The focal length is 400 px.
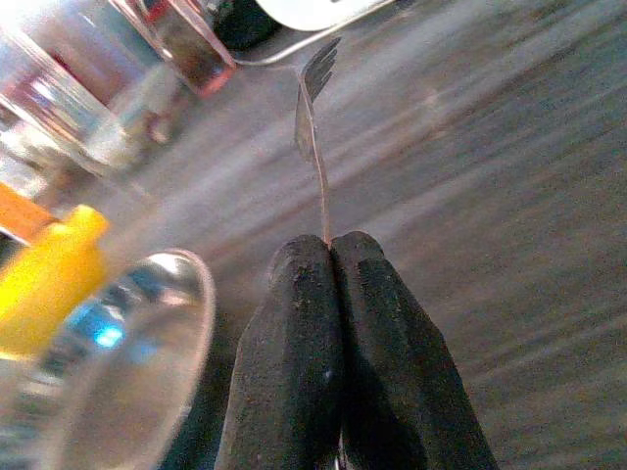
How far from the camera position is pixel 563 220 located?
12.7cm

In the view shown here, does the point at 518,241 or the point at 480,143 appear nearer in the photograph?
the point at 518,241

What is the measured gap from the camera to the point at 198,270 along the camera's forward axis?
190 millimetres

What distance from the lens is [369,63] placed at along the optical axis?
0.979 ft

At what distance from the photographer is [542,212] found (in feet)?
0.437

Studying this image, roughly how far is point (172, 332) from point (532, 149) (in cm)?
19.8

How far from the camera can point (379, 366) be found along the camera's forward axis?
5.9 centimetres

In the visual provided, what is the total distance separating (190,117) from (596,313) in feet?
1.589

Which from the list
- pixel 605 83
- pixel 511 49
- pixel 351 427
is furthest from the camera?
pixel 511 49

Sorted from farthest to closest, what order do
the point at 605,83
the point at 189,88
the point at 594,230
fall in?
the point at 189,88 → the point at 605,83 → the point at 594,230

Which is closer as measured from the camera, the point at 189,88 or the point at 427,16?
the point at 427,16

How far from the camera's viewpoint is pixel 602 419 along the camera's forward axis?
0.295ft

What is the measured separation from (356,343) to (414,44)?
26.6 cm

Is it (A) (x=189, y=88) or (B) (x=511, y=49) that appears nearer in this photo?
(B) (x=511, y=49)

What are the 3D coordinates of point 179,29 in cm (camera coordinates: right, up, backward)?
(-16.1, 24.1, -47.0)

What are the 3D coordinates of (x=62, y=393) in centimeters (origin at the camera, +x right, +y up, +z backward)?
(-15.4, -10.0, -23.8)

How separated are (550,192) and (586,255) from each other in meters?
0.029

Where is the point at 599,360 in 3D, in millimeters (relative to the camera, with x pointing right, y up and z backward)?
(71, -33, -97)

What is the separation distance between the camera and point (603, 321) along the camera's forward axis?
0.102 meters

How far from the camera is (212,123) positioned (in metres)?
0.450

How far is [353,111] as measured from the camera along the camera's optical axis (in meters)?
0.265

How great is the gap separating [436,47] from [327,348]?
0.249m

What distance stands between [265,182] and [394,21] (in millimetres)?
179
